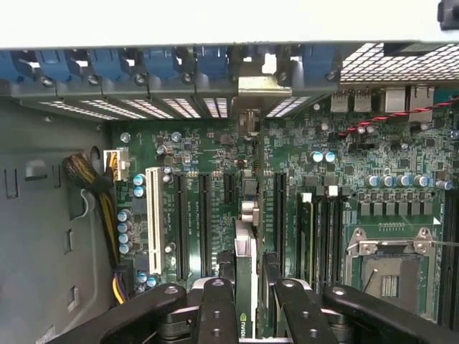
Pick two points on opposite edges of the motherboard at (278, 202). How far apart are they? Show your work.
Real size ≈ 27.4 cm
Edge pixels: (116, 191), (443, 214)
Size in the image = √((443 − 116)² + (214 − 191)²) = 328 px
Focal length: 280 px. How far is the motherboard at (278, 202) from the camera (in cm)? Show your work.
Distance from the camera = focal length × real size ÷ size in the image = 280 × 27.4 ÷ 328 = 23.4 cm
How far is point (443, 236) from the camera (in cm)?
23.6
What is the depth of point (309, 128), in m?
0.229
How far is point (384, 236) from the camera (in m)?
0.236
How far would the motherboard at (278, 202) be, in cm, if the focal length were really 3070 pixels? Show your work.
Distance from the camera = focal length × real size ÷ size in the image = 3070 × 27.4 ÷ 328 = 256.5 cm
